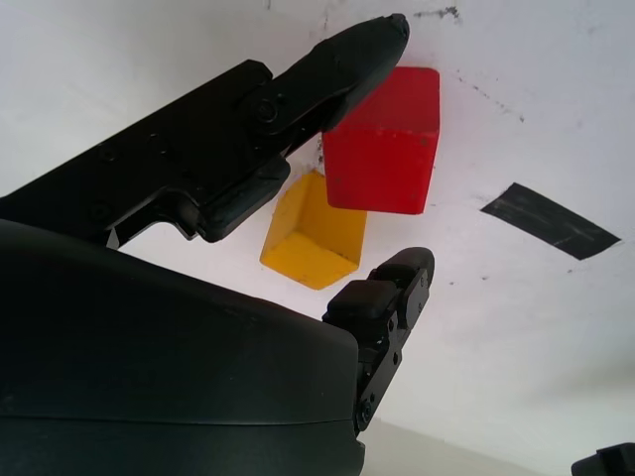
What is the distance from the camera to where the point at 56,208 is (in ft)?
0.223

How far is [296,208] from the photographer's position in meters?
0.227

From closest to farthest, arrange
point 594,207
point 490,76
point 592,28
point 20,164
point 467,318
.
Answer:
point 592,28, point 490,76, point 594,207, point 20,164, point 467,318

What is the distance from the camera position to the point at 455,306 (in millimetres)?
346

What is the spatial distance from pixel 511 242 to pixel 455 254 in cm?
3.9

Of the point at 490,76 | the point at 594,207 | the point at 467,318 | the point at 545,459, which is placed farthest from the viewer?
the point at 545,459

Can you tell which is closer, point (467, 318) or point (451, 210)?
point (451, 210)

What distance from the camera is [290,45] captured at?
180 mm

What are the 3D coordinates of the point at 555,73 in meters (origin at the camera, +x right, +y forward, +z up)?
(0.099, 0.167, 0.072)

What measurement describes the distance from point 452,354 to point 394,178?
320 mm

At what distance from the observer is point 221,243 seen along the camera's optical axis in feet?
1.093

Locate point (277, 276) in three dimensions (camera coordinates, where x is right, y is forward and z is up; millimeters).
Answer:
(-45, 360, -34)

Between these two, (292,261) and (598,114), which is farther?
(292,261)

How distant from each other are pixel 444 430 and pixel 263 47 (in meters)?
0.732

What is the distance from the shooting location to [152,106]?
0.225 meters

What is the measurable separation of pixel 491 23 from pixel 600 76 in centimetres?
5.4

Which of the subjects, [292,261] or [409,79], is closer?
[409,79]

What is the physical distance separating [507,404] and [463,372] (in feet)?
0.396

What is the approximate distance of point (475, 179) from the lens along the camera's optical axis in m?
0.224

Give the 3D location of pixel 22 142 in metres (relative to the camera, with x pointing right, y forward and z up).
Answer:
(-0.217, 0.276, 0.069)

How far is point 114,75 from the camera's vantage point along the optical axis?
8.38 inches

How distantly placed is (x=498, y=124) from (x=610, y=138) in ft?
0.174

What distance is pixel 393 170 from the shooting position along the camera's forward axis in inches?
6.52
